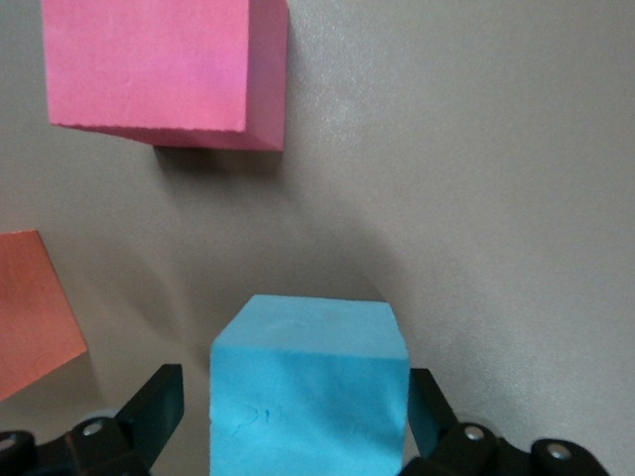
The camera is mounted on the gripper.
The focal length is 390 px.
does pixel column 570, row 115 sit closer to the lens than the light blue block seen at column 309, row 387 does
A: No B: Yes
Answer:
A
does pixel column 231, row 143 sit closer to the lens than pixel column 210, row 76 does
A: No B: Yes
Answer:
A
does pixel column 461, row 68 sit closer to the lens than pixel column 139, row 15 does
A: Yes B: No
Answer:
B
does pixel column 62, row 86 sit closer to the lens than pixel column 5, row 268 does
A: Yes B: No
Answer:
A
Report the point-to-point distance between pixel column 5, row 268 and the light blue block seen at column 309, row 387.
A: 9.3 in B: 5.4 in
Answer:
B
